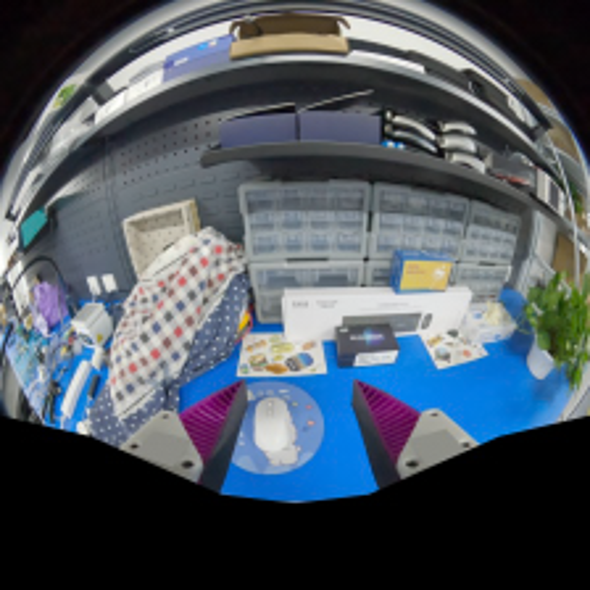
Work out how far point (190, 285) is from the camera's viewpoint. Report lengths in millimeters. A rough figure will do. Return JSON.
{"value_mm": 475}
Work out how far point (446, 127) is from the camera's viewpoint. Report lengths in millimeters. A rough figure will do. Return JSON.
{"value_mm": 314}
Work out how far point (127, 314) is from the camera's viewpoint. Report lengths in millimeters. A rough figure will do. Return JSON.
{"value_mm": 464}
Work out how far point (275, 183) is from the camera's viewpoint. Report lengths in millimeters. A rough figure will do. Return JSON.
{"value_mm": 442}
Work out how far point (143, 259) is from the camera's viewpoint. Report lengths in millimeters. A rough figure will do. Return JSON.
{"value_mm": 670}
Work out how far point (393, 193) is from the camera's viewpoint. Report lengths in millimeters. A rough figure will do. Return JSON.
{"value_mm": 439}
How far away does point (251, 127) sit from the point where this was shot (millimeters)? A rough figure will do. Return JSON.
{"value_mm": 331}
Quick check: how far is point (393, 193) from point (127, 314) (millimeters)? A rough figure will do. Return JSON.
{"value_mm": 694}
